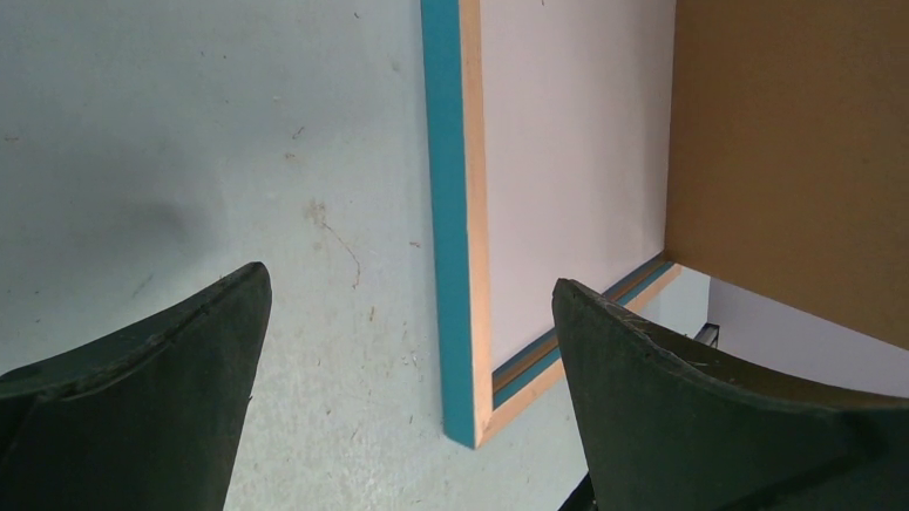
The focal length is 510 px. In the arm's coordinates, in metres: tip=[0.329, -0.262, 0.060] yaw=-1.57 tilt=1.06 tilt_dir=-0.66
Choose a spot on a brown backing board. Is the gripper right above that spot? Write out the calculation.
Brown backing board: pixel (789, 176)
Going straight down, the gripper lands at: (304, 269)
Gap right in the picture ~ 0.347 m
Gap up in the picture ~ 0.029 m
Picture right, in the arm's axes = (cos(yaw), sin(yaw)) = (cos(-1.57), sin(-1.57)) = (0.001, -1.000)
Picture up, in the arm's axes = (-sin(yaw), cos(yaw)) = (1.000, 0.001)
Move = gap right * picture right + gap up * picture up = 0.347 * (0.001, -1.000) + 0.029 * (1.000, 0.001) = (0.029, -0.347) m
Goal = tip + move = (0.329, -0.262) + (0.029, -0.347) = (0.358, -0.609) m
Distance to move = sqrt(0.029**2 + (-0.347)**2) = 0.348 m
Lined up (within 0.02 m)? 0.348 >= 0.02, so no
